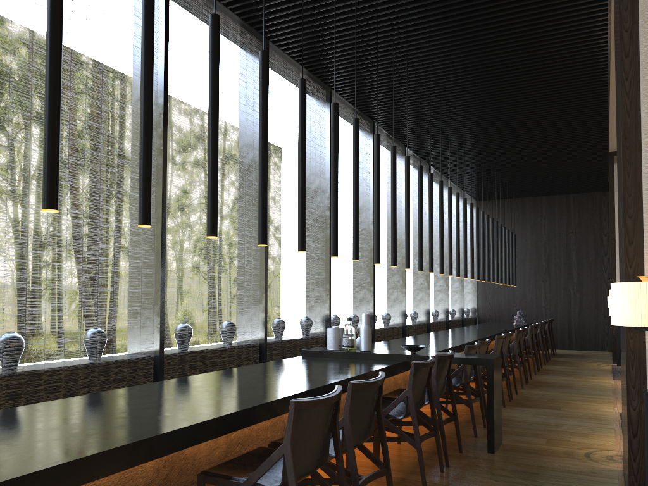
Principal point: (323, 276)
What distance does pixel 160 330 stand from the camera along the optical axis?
438 cm

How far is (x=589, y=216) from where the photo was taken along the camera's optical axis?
45.8 ft

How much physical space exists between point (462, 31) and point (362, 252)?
343 centimetres

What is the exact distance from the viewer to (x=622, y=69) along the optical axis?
307 cm

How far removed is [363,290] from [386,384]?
2915 millimetres

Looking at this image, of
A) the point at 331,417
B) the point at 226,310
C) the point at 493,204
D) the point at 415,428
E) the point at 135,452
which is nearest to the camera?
the point at 135,452

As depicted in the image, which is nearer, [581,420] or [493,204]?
[581,420]

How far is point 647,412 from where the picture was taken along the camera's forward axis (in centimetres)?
267

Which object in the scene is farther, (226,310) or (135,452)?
(226,310)

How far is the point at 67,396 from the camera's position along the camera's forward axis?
3.68 m

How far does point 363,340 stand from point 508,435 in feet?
5.20

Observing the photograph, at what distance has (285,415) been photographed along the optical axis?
3712 mm

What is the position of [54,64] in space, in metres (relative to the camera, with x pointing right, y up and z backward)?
(-1.07, 0.84, -2.22)

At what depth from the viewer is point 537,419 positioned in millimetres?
5830

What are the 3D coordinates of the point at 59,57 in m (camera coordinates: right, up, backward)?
(-1.05, 0.87, -2.23)

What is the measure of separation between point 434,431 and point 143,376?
222 cm

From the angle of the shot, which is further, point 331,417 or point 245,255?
point 245,255

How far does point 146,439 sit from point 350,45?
16.4 feet

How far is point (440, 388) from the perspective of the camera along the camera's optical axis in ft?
14.4

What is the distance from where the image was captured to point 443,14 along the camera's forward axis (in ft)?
17.4

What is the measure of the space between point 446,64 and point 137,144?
151 inches

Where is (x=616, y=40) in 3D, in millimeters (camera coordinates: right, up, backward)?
(1988, 1606, -3813)

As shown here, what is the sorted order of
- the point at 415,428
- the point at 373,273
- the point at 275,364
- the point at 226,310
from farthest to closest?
the point at 226,310 → the point at 373,273 → the point at 275,364 → the point at 415,428
